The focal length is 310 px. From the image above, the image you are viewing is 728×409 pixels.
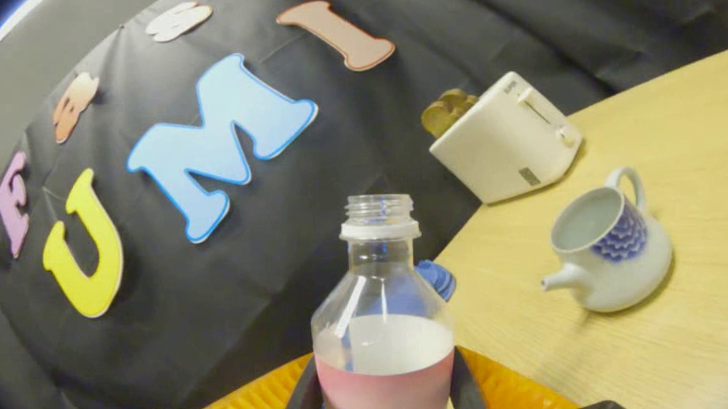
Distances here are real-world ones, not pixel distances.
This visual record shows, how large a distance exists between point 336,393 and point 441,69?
723 millimetres

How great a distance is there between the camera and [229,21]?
0.614 meters

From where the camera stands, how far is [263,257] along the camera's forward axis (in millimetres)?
528

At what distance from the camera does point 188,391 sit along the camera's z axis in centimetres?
46.3

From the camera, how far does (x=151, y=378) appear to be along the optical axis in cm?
45.5

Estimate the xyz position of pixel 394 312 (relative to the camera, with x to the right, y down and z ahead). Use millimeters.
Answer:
(11, 46, 107)

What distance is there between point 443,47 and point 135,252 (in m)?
0.894

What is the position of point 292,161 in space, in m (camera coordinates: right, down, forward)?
(-0.137, -0.094, 0.563)

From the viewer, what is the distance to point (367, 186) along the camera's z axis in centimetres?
56.8

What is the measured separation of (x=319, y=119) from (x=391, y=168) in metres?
0.182

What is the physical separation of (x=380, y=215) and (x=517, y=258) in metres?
0.296

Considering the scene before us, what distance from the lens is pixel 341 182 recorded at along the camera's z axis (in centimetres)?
56.5

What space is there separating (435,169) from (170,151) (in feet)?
1.839

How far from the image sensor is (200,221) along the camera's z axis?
0.527 m

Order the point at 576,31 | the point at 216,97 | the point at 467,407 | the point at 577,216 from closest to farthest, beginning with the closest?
the point at 467,407 < the point at 577,216 < the point at 576,31 < the point at 216,97

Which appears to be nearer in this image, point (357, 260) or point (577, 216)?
point (357, 260)

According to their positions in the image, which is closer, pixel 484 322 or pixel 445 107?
pixel 484 322

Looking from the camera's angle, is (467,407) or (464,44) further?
(464,44)

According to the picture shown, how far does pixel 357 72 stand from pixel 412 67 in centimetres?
12.8

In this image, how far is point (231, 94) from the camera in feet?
1.887

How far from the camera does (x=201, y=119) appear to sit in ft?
1.841

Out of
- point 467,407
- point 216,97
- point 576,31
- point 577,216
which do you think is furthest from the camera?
point 216,97

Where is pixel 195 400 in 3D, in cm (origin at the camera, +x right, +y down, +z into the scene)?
(-38.9, 48.8, 46.2)
